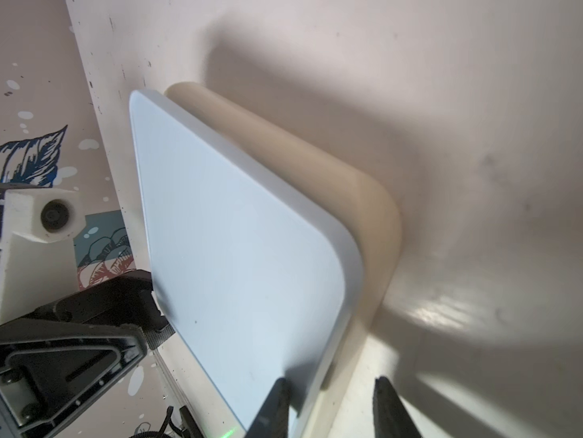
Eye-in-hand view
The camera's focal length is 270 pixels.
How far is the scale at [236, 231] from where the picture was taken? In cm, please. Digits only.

8.7

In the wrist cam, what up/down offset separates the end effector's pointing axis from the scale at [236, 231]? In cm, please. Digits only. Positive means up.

5.0

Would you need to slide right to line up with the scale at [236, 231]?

No.

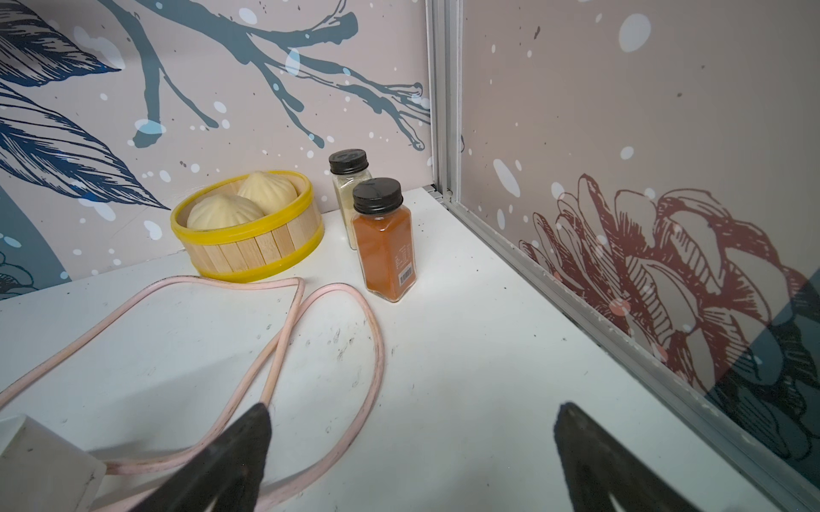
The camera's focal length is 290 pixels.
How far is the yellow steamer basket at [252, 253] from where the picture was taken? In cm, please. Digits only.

31.7

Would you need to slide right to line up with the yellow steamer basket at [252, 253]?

No.

